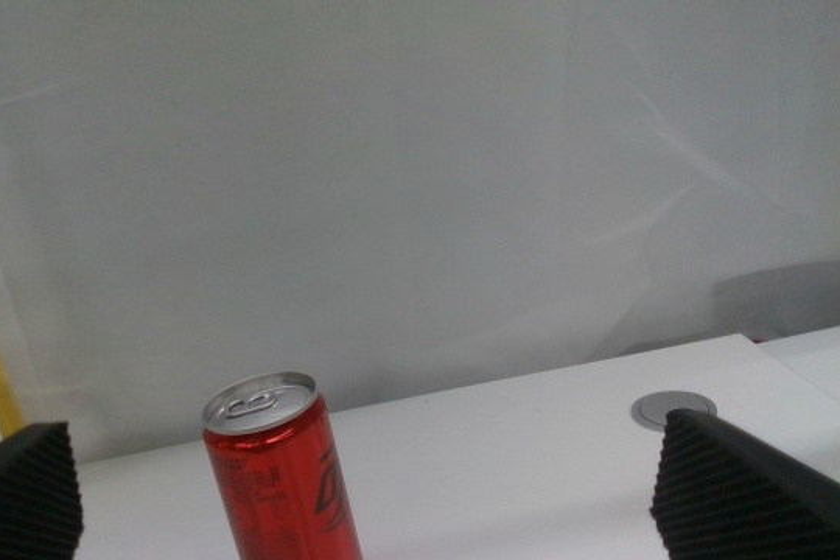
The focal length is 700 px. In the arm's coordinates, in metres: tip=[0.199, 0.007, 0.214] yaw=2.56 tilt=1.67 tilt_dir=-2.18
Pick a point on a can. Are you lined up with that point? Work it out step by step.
Can: pixel (280, 469)
Spot straight below the gripper: below the image
Error right in the image ≈ -0.049 m
Error up in the image ≈ 0.159 m
Image right, in the arm's axes = (cos(yaw), sin(yaw)) = (cos(2.56), sin(2.56)) = (-0.836, 0.549)
Image up, in the arm's axes = (-sin(yaw), cos(yaw)) = (-0.549, -0.836)
Move = error right × image right + error up × image up = -0.049 × (-0.836, 0.549) + 0.159 × (-0.549, -0.836) = (-0.046, -0.160) m
New position = tip + move = (0.199, 0.007) + (-0.046, -0.160) = (0.153, -0.153) m
Length of the move = √((-0.046)² + (-0.160)²) = 0.166 m
Lined up (within 0.02 m)? 0.166 ≥ 0.02, so no
